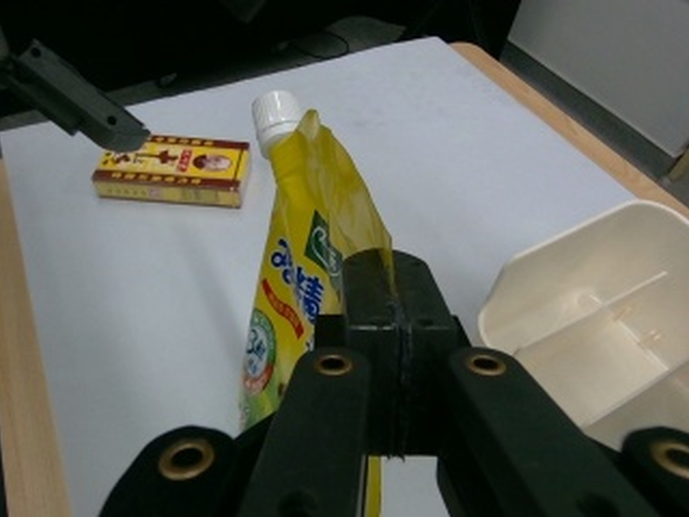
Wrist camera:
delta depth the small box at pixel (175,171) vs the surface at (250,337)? ~6.4 inches.
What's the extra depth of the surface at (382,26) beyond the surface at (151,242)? ~52.4 inches.
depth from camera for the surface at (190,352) ~12.3 inches.
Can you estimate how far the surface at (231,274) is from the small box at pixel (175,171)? ~4.2 inches.
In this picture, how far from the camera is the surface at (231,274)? ~13.9 inches.
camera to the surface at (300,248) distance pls ~7.0 inches.
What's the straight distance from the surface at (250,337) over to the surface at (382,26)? ~68.0 inches.
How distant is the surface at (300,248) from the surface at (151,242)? ~9.2 inches.
